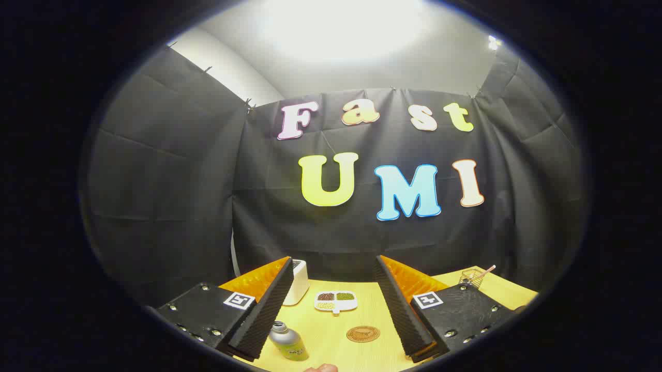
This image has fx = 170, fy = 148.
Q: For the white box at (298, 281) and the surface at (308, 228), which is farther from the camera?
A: The surface at (308, 228).
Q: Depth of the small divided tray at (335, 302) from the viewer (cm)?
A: 49 cm.
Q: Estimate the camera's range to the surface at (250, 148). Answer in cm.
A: 97 cm.
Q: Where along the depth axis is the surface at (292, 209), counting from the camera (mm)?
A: 851 mm.
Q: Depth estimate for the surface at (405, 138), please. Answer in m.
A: 0.87 m.
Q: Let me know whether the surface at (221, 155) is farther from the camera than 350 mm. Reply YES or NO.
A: YES.
